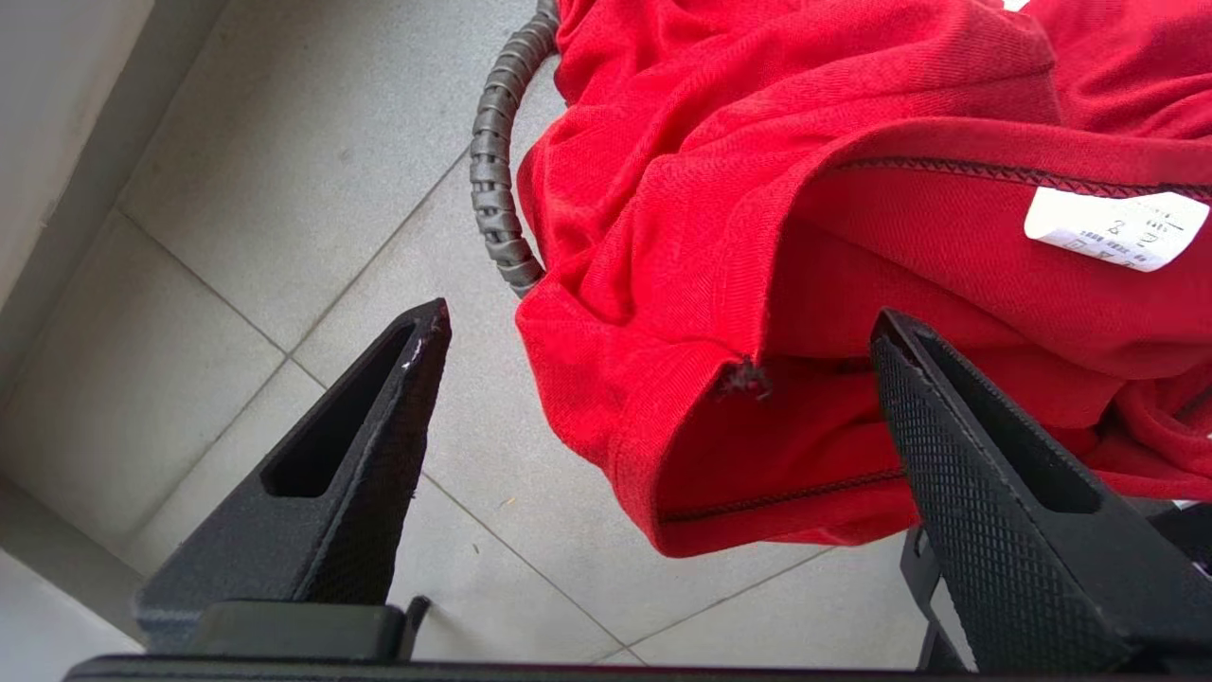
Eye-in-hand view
Question: Would pulling the white tag near (1133, 233) to the left bring it closer to the centre of the photo?
Answer: yes

Question: Compared with the left side of the image, does the right side show more or less of the white tag near (1133, 233)?
Answer: more

